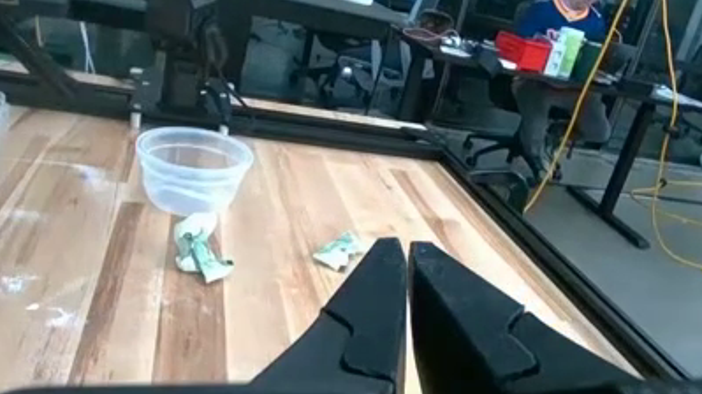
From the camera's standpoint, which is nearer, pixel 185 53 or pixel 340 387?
pixel 340 387

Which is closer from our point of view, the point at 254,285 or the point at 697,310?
the point at 254,285

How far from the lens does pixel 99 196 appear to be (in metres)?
0.505

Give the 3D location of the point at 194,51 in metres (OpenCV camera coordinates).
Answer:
(-0.189, -0.176, 0.682)

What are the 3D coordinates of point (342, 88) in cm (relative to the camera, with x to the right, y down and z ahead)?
(-4.9, -61.7, 322.1)

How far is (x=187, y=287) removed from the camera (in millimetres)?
412

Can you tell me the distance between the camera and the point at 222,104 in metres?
0.722

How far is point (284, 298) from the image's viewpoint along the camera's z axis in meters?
0.425

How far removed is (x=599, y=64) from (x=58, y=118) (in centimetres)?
230.7

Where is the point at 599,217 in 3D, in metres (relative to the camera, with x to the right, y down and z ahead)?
(1.331, 0.106, 3.053)

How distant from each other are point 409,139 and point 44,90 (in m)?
0.473

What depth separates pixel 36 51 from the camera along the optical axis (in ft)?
2.091

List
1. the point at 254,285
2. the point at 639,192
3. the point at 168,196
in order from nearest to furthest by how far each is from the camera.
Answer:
the point at 254,285 < the point at 168,196 < the point at 639,192

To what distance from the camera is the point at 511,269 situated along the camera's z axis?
543 millimetres

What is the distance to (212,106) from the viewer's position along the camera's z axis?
28.20 inches

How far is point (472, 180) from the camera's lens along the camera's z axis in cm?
72.2

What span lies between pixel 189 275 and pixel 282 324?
0.083 m

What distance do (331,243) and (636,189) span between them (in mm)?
3540

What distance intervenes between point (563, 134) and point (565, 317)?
2653 mm

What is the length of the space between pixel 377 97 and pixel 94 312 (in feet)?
9.444

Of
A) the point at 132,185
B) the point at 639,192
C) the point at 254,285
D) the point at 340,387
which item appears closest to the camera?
the point at 340,387

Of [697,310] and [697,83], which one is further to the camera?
[697,83]

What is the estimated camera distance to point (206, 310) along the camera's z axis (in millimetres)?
394
